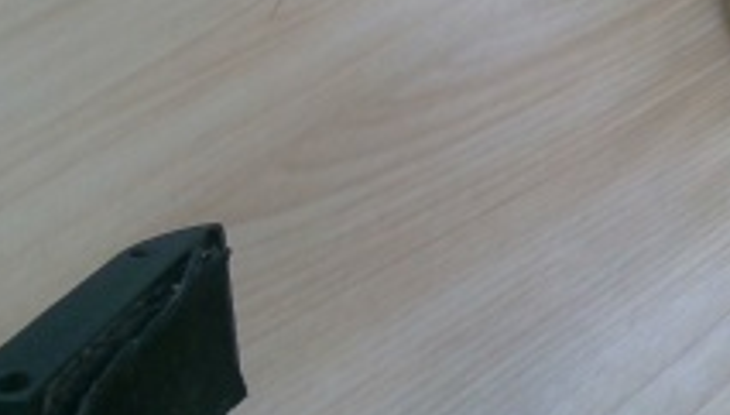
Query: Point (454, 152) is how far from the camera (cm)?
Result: 19.5 centimetres
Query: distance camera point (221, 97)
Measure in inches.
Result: 8.7 inches
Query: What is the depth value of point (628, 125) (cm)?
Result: 18.8 centimetres
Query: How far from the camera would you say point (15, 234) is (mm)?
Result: 210 millimetres
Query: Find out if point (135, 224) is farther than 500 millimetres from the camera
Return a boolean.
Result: false
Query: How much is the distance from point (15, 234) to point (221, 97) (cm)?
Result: 6.4 centimetres
